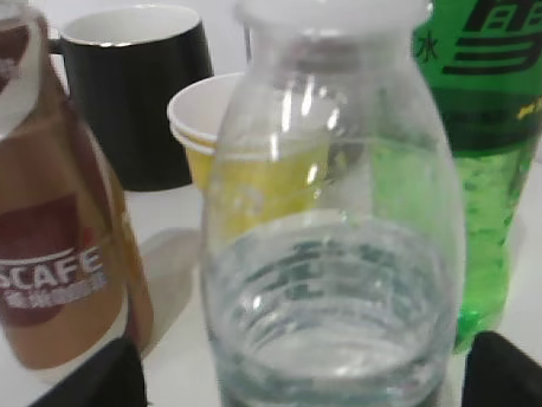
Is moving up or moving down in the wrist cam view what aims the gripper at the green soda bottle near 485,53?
Up.
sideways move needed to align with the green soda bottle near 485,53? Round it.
5 centimetres to the right.
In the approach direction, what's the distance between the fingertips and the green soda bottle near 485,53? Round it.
7 centimetres.
